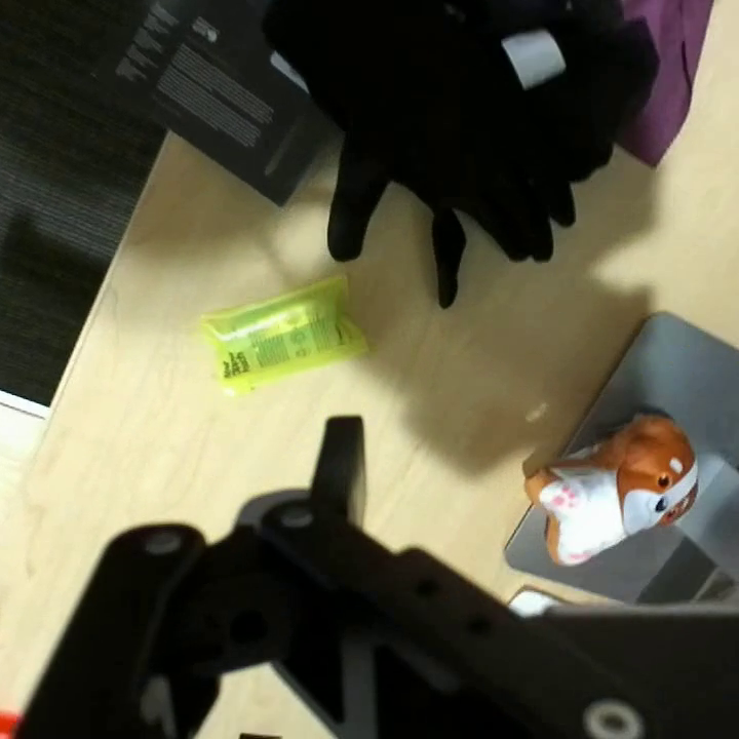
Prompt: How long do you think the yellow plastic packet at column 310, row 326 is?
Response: 8.5 cm

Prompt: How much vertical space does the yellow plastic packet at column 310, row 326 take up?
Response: 2.2 cm

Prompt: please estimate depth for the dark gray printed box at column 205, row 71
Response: 42.6 cm

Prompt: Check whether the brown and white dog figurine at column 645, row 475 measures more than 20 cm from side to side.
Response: no

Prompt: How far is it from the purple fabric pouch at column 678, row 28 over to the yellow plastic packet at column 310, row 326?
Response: 29.2 cm

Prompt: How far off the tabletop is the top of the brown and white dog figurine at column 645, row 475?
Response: 8.5 cm

